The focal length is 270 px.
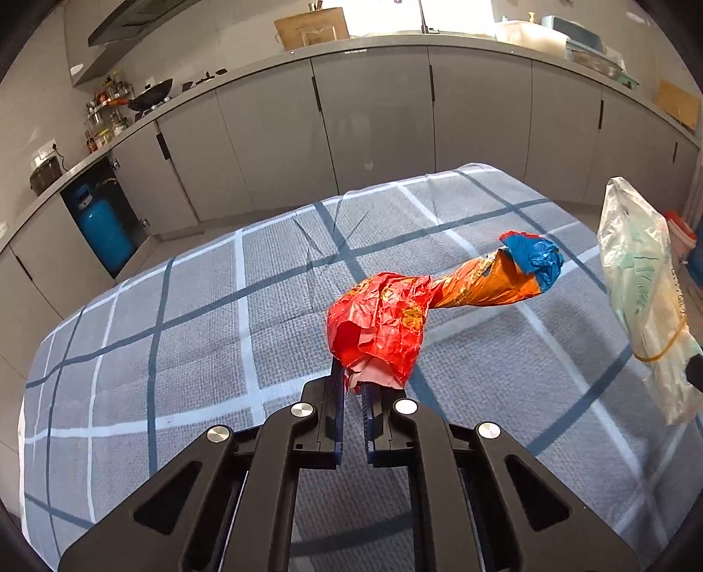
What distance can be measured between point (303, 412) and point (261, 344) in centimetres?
12.8

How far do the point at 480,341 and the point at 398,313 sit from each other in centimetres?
10.5

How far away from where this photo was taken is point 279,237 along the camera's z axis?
28.5 centimetres

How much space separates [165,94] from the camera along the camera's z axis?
3.265ft

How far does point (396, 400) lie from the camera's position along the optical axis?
82mm

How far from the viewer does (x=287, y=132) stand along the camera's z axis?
959 mm

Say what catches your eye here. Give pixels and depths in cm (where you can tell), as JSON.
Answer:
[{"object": "blue-grey checked cloth", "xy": [198, 317], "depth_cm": 22.8}, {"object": "blue gas cylinder", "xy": [103, 229]}]

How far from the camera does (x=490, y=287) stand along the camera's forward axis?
123mm

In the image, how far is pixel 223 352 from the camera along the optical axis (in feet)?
0.644

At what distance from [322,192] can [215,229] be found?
2.220ft

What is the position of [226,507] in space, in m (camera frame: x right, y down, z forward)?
(-0.032, 0.057, 0.048)

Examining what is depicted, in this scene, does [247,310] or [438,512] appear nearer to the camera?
[438,512]

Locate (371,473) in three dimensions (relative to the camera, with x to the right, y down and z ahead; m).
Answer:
(0.013, 0.102, 0.125)

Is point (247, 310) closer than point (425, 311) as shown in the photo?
No

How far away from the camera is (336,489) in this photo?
12.0 cm

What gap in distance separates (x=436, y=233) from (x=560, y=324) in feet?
0.479

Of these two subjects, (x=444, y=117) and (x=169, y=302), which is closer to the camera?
(x=169, y=302)

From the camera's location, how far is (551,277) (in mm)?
113
